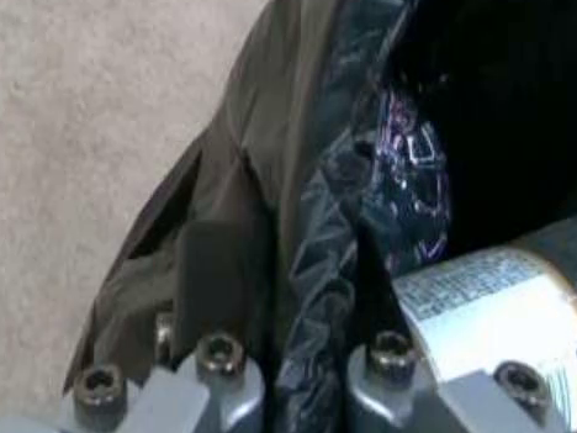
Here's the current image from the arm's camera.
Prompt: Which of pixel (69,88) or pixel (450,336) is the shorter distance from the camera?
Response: Pixel (450,336).

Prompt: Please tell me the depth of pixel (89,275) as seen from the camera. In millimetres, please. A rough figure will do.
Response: 447 millimetres.

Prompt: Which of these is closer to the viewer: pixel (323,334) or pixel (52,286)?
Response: Pixel (323,334).

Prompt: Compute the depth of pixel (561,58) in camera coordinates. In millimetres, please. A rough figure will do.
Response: 201 millimetres.

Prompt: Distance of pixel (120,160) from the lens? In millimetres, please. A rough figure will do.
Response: 493 millimetres.

